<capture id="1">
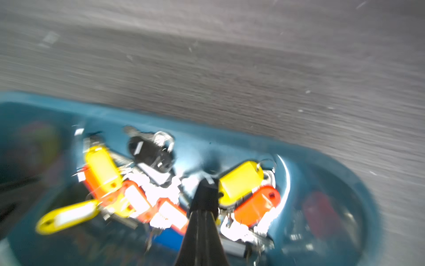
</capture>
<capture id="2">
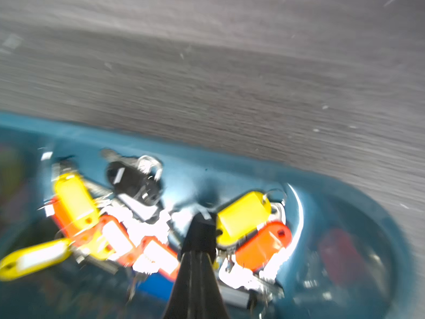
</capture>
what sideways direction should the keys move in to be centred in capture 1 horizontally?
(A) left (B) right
(B) right
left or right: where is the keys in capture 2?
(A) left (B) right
(A) left
